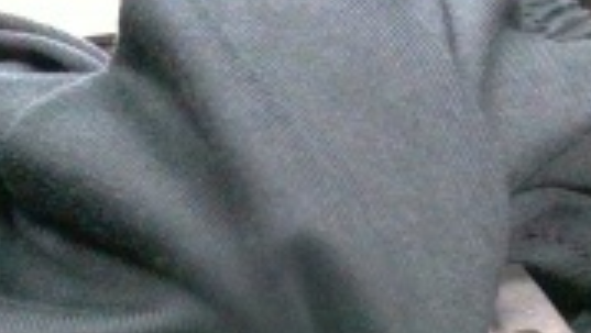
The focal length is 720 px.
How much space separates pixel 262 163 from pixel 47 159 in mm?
25

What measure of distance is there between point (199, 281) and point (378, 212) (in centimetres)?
2.1

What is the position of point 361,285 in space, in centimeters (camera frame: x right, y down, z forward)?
(0.7, 1.2, 7.1)

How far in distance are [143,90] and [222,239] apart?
0.020 m

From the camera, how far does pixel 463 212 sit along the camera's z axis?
78 mm

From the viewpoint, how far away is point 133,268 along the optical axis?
0.082 metres

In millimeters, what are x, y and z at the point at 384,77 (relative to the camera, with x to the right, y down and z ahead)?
(10, -10, 82)

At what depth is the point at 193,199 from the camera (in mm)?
79

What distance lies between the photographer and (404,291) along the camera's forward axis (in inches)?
2.85

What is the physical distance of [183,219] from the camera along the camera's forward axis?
0.078 m

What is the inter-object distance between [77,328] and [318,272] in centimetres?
2.8

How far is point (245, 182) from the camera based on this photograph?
0.244 ft

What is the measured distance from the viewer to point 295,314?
0.075 meters

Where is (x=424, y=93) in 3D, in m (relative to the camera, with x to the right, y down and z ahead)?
(0.015, -0.008, 0.083)

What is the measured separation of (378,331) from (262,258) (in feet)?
0.047

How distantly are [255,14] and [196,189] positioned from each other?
2.1cm

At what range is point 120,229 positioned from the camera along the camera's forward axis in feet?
0.259

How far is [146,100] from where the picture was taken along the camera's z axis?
83 millimetres
